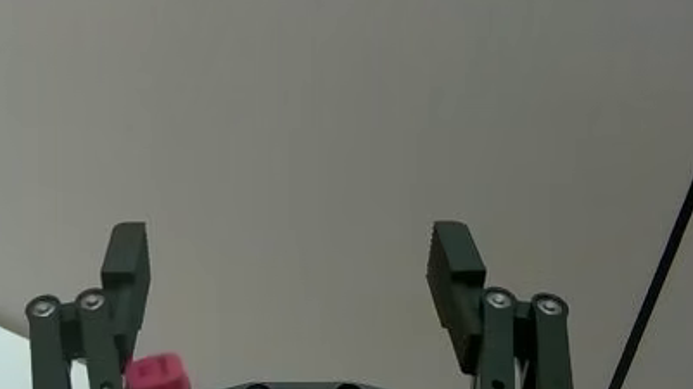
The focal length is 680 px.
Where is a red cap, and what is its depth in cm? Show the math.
Location: (156, 381)
Endpoints: (124, 383), (188, 376)
Size in pixels = √((188 − 124)² + (383 − 376)²) = 64 px
Actual size ≈ 1.2 cm
Distance from the camera = focal length × actual size ÷ size in pixels = 680 × 1.2 ÷ 64 = 12.8 cm
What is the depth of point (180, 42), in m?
0.317
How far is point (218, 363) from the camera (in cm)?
34.4
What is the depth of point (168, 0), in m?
0.315
